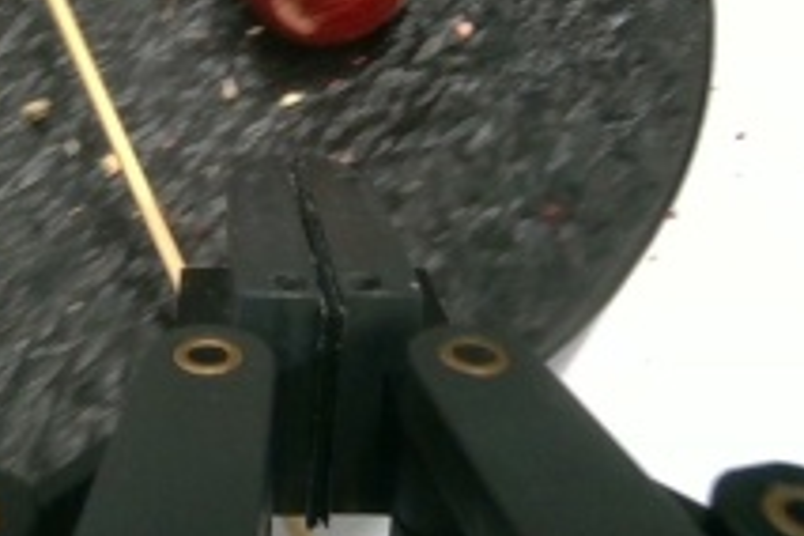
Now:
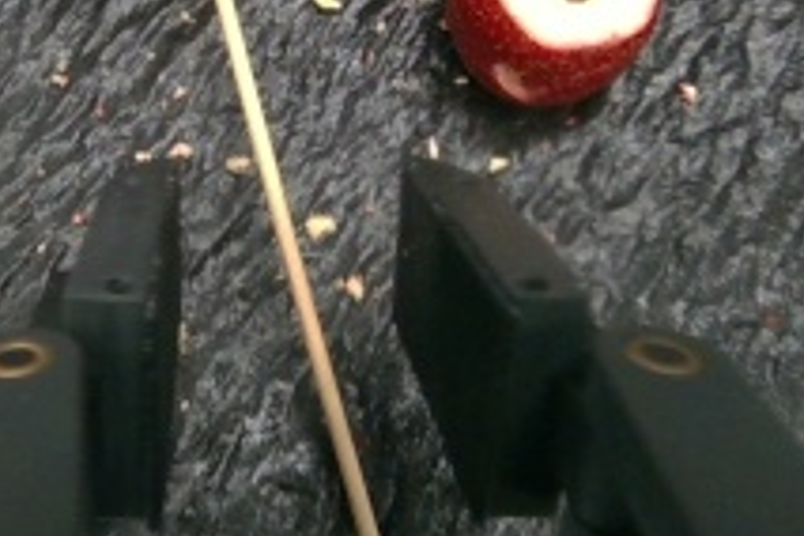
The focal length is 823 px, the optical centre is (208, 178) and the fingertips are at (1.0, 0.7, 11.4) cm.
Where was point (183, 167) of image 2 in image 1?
out of view
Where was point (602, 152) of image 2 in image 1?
[387, 84]
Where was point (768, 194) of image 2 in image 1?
[538, 103]
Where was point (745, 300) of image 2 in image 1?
[527, 198]
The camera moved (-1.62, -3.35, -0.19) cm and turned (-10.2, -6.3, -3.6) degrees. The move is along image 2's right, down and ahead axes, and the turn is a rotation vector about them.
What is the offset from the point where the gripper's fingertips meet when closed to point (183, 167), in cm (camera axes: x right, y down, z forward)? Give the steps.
In image 1: out of view, so can't triangulate
Estimated depth ≈ 13.3 cm
Right of the camera = (x − centre x) × depth ÷ focal length = (183 − 208) × 13.3 ÷ 823 = -0.4 cm
Down from the camera = (y − centre y) × depth ÷ focal length = (167 − 178) × 13.3 ÷ 823 = -0.2 cm
Offset = (right, down, depth) − fingertips = (-0.4, -0.2, 13.3) − (1.0, 0.7, 11.4) = (-1.4, -0.9, 1.9) cm
Would the fingertips close on that exact spot? no
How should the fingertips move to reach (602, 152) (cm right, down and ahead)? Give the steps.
In image 1: (387, 84)
Lens distortion: small
With the camera's turn undone = (387, 84) rotated by (10.2, 6.3, 3.6) degrees = (504, -59)
Parallax in y = -59 − 152 = -211 px
Pixels from centre = -59 − 178 = -237 px
Depth = (focal length × move down − pixels from centre × move ahead) ÷ parallax = (823 × (-3.35) − (-237) × (-0.19)) ÷ (-211) = (-2757.05 − 45.03) ÷ (-211) = -2802.08 ÷ (-211) = 13.3 cm
Right of the camera = (x − centre x) × depth ÷ focal length = (602 − 208) × 13.3 ÷ 823 = 6.4 cm
Down from the camera = (y − centre y) × depth ÷ focal length = (152 − 178) × 13.3 ÷ 823 = -0.4 cm
Offset = (right, down, depth) − fingertips = (6.4, -0.4, 13.3) − (1.0, 0.7, 11.4) = (5.4, -1.1, 1.9) cm
Would the fingertips close on that exact spot? no
